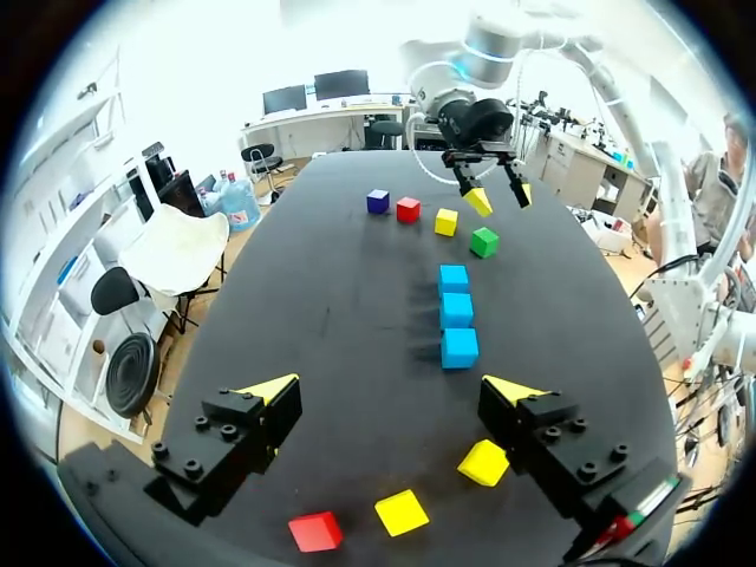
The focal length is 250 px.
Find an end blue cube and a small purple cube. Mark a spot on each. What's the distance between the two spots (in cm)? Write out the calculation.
End blue cube: pixel (461, 341), depth ≈ 22.6 cm
Small purple cube: pixel (376, 197), depth ≈ 41.1 cm
Gap in the image plane ≈ 22.7 cm
Depth gap = 41.1 − 22.6 = 18.5 cm
Distance = √(gap in the image plane² + depth gap²) = √(22.7² + 18.5²) = 29.3 cm
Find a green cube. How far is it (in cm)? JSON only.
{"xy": [484, 242], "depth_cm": 32.9}
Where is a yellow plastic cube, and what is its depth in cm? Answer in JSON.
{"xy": [484, 466], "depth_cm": 14.7}
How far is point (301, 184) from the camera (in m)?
0.540
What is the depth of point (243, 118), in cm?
202.8
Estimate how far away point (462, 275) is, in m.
0.284
